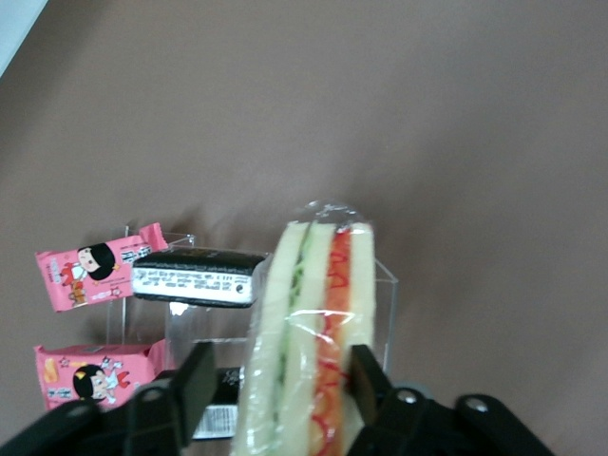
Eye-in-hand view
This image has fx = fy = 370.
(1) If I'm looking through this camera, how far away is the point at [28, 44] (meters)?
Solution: Approximately 0.358 meters.
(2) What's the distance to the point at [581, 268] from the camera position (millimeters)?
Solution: Estimated at 349 millimeters.
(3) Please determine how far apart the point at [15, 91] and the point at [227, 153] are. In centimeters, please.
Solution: Roughly 22.3 centimeters.
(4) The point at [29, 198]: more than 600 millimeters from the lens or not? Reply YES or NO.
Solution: NO.
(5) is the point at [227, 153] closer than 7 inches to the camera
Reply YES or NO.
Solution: NO.
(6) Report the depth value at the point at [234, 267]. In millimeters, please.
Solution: The camera is 223 millimeters from the point at [234, 267].
